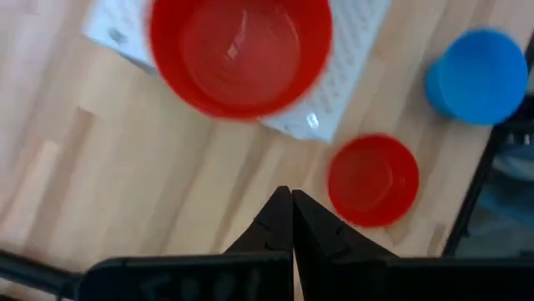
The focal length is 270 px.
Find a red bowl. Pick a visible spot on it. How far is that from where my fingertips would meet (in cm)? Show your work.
Where the fingertips would meet: at (294, 200), depth ≈ 11.0 cm
Red bowl: at (242, 49), depth ≈ 20.3 cm
Forward = object depth − fingertip depth = 20.3 − 11.0 = 9.3 cm
Right of the fingertips ≈ -3.0 cm
Down from the fingertips ≈ -9.7 cm
Distance = √(forward² + right² + down²) = √(9.3² + (-3.0)² + (-9.7)²) = 13.8 cm
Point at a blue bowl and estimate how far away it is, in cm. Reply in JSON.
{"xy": [477, 78], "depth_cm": 37.7}
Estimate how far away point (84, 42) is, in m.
0.334
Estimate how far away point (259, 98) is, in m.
0.204
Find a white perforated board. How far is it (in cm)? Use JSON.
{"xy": [310, 121], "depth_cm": 23.0}
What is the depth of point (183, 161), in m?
0.352
